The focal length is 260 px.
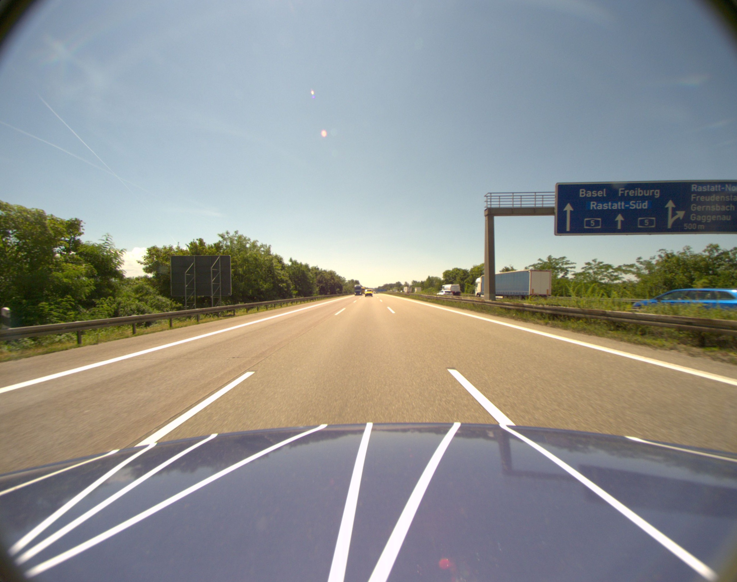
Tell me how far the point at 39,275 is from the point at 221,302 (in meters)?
13.8

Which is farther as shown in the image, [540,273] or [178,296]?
[540,273]

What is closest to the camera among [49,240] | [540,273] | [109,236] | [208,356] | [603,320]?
[208,356]

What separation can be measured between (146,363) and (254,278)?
2571 cm

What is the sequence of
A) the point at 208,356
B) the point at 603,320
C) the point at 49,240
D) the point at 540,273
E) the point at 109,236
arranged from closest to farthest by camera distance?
1. the point at 208,356
2. the point at 603,320
3. the point at 49,240
4. the point at 109,236
5. the point at 540,273

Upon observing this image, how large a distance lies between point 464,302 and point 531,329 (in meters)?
9.55

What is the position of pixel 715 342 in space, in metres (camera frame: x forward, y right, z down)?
(5.57, 7.43, 1.04)

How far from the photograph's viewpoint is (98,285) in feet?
50.0

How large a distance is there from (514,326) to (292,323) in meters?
10.5

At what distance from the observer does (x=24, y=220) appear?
10272 mm

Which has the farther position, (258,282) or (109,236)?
(258,282)

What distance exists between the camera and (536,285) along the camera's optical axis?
29.7 meters

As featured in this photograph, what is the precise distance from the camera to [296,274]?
179ft

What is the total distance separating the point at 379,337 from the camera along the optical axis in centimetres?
900

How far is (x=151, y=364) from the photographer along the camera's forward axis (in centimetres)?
632

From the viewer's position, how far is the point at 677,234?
56.2 ft

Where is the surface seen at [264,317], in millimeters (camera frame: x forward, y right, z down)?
(17324, -7102, 1574)

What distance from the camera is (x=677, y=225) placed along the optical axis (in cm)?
1715

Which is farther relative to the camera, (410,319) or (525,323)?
(410,319)

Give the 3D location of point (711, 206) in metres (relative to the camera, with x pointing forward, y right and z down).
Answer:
(16.99, 22.43, -5.71)

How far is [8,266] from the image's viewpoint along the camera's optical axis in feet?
33.0

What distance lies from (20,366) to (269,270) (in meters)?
31.9

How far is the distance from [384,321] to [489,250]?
31.4 ft
